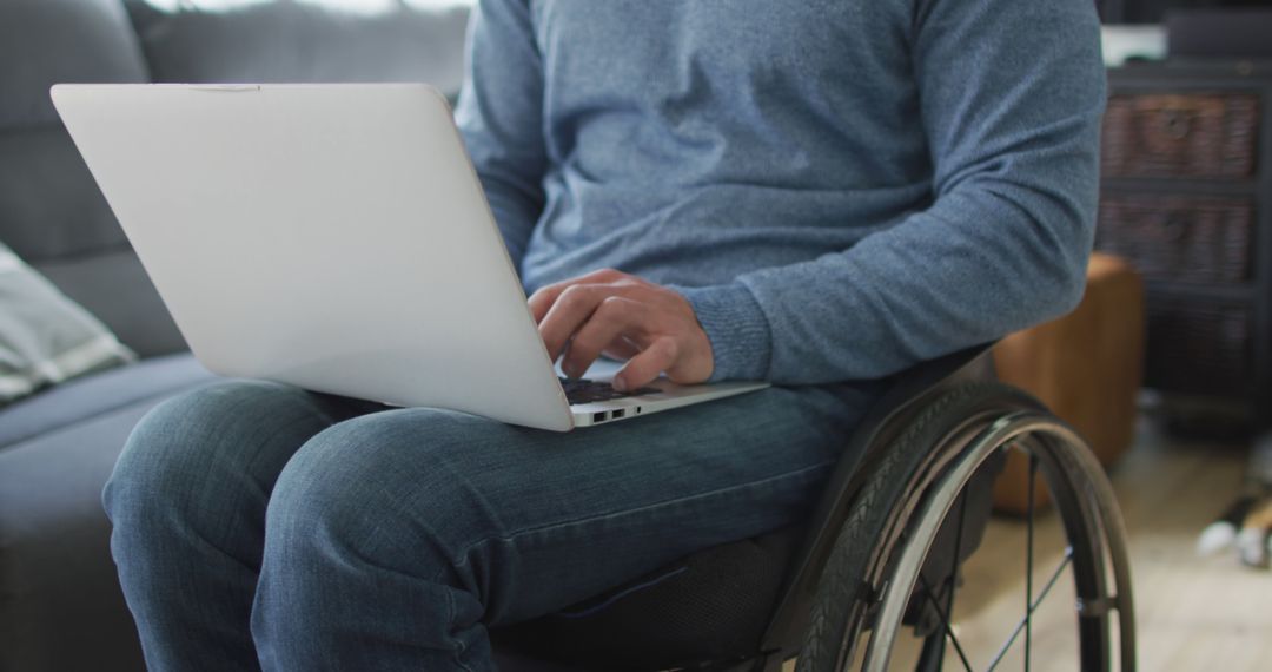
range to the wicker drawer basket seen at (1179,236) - 3.4 meters
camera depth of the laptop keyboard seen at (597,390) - 1.5 meters
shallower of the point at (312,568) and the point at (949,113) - the point at (312,568)
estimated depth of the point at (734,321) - 1.6 meters
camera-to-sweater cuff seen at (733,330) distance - 1.6 meters
